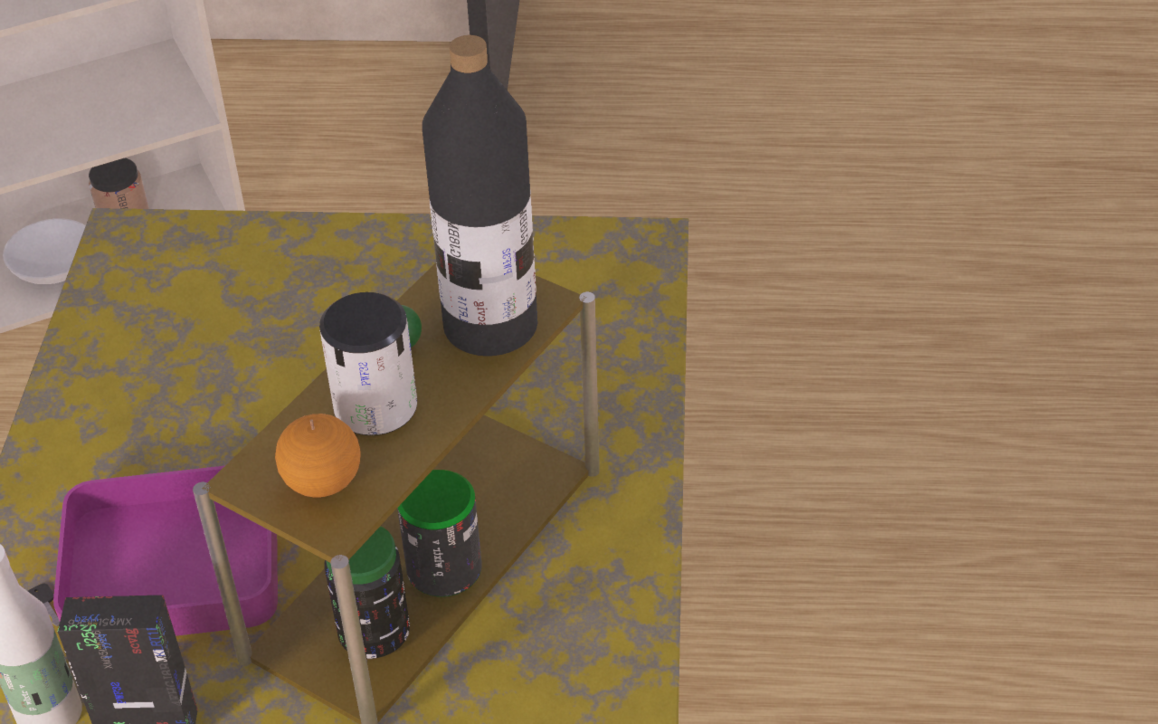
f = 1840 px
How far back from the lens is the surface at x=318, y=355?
About 2.04 meters.

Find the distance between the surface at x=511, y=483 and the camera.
1.89 meters, roughly.

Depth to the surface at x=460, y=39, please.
Depth: 1.50 meters.

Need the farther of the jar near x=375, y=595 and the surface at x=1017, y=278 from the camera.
It's the surface at x=1017, y=278.

